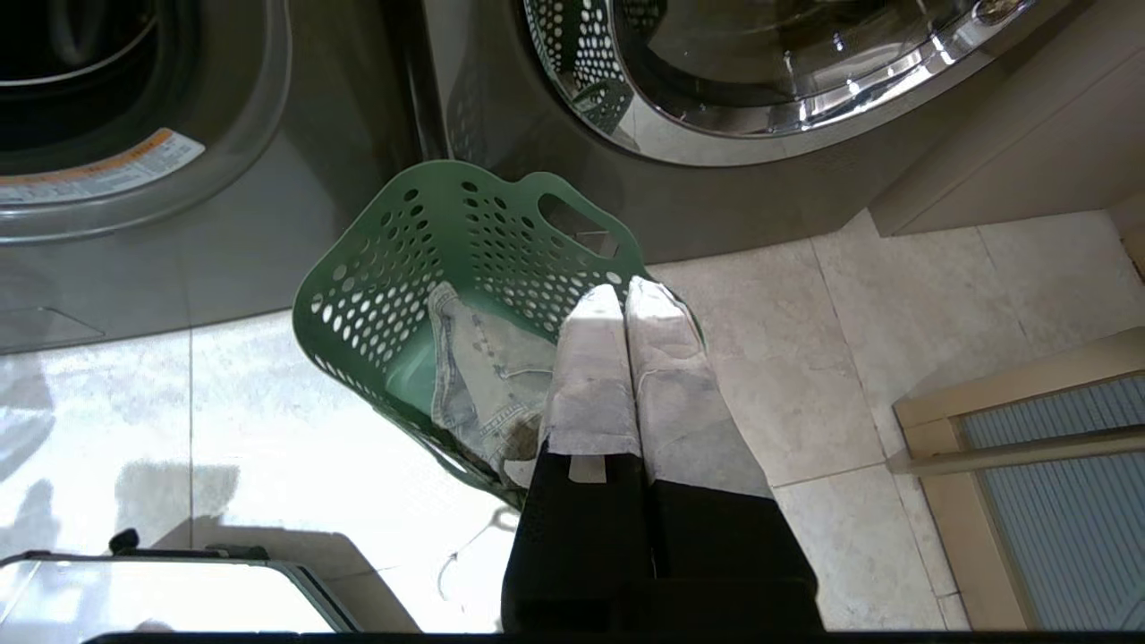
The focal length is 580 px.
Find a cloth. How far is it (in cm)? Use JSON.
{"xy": [495, 359], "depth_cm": 77.2}
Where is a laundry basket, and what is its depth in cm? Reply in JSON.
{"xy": [451, 226], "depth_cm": 73.0}
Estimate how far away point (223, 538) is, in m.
0.75
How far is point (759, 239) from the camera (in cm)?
93.3
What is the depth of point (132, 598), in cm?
51.8
